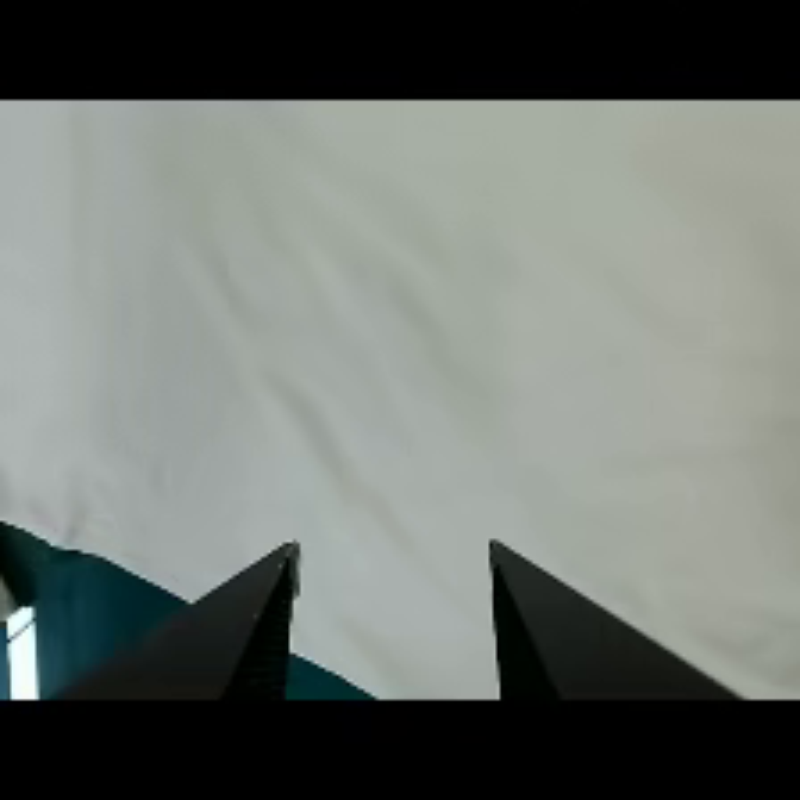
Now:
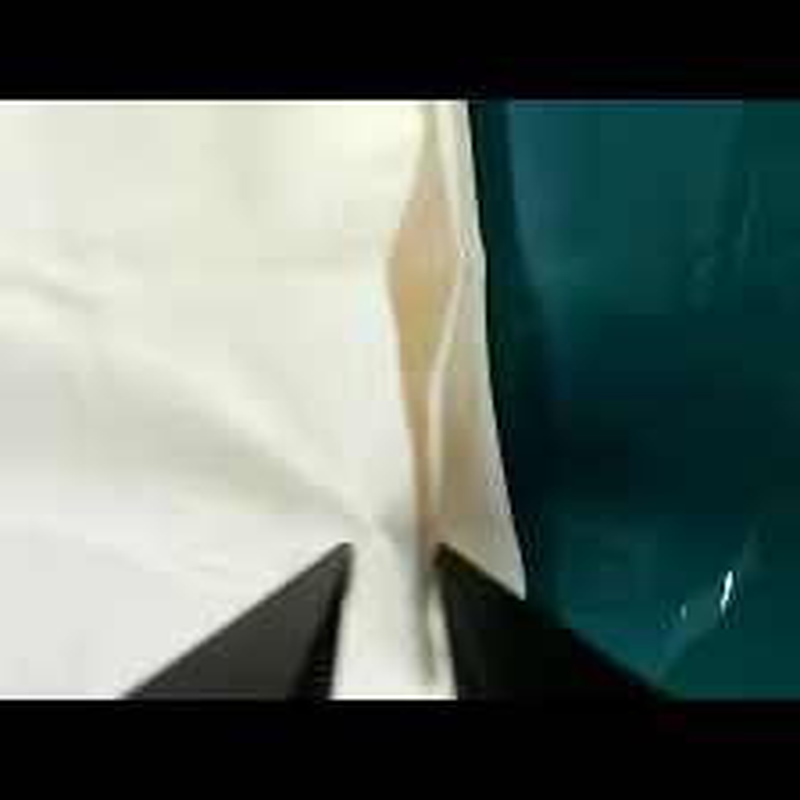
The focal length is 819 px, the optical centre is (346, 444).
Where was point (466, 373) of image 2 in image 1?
out of view
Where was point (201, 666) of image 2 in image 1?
on the gripper
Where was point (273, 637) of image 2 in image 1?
on the gripper
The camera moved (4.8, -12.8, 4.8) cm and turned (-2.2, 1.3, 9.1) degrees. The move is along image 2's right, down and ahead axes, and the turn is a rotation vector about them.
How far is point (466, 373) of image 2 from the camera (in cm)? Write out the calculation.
Same point in image 1: out of view, so can't triangulate
Estimated depth ≈ 16.4 cm
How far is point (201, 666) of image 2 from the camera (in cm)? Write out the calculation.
Same point in image 1: it moves with the camera, so can't triangulate
Estimated depth ≈ 11.2 cm
